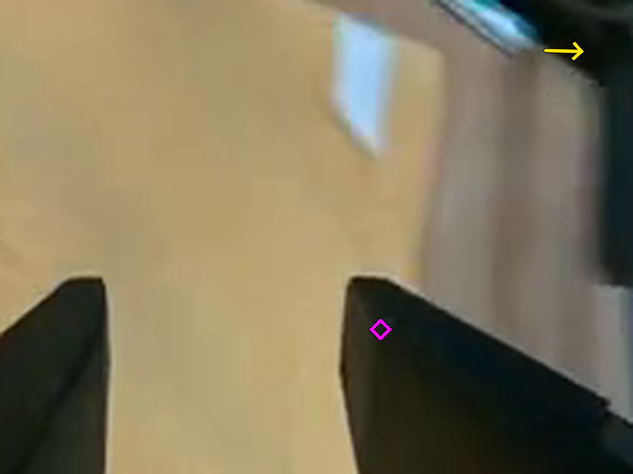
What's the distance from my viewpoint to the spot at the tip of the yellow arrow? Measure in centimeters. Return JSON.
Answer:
{"answer_cm": 47.2}
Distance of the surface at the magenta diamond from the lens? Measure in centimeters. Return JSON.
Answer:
{"answer_cm": 9.6}
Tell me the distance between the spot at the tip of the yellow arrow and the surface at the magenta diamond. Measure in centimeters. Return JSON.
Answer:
{"answer_cm": 40.3}
